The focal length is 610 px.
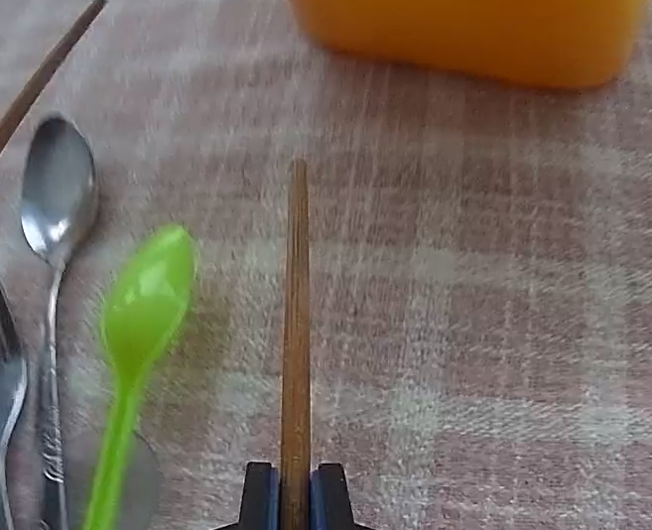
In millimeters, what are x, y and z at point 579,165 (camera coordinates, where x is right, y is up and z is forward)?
(75, 30, 169)

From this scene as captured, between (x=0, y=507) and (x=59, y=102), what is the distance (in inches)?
5.96

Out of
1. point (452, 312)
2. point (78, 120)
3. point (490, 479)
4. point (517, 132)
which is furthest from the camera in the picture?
point (78, 120)

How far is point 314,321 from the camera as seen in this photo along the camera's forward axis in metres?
0.161

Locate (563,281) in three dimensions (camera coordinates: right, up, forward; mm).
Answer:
(63, -3, 154)

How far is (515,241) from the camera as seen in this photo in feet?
0.530

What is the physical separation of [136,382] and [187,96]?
10.6cm

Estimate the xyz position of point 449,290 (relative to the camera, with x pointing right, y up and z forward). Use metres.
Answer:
(0.032, -0.006, 0.159)

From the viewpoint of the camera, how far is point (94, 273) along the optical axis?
0.589 feet

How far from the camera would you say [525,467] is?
0.135m

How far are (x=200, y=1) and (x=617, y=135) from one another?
6.45 inches

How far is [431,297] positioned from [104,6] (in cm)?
19.3

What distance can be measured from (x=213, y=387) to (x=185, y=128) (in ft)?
0.296

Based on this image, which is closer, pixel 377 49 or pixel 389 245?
pixel 389 245

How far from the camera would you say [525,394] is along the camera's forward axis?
0.143 metres

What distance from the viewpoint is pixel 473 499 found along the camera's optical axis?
134 mm

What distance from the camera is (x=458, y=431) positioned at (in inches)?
5.60

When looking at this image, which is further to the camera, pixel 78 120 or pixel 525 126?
pixel 78 120

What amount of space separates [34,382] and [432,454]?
117 millimetres

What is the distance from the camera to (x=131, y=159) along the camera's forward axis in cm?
19.7

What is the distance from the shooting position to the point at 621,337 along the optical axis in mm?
145

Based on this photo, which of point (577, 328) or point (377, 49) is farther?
point (377, 49)

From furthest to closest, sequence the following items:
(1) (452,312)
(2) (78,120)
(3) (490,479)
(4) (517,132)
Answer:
(2) (78,120)
(4) (517,132)
(1) (452,312)
(3) (490,479)
